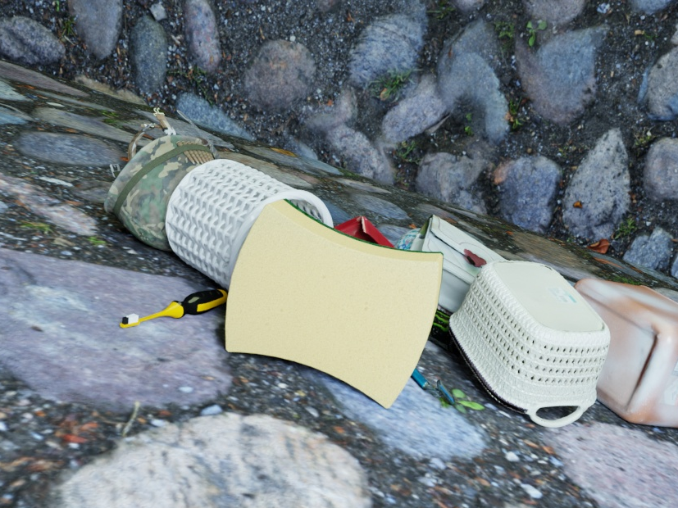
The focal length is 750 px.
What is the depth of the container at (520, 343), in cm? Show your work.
Opposite edges: (455, 312), (595, 401)
Physical span across the view ≈ 24.4 cm
Apparent span = sqrt((595 - 455)^2 + (401 - 312)^2) = 166 px
Depth = focal length * physical span / apparent span = 750 * 24.4 / 166 = 110.2 cm
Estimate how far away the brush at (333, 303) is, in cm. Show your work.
Opposite edges: (233, 268), (429, 334)
Physical span across the view ≈ 25.9 cm
Apparent span = sqrt((429 - 233)^2 + (334 - 268)^2) = 207 px
Depth = focal length * physical span / apparent span = 750 * 25.9 / 207 = 93.8 cm
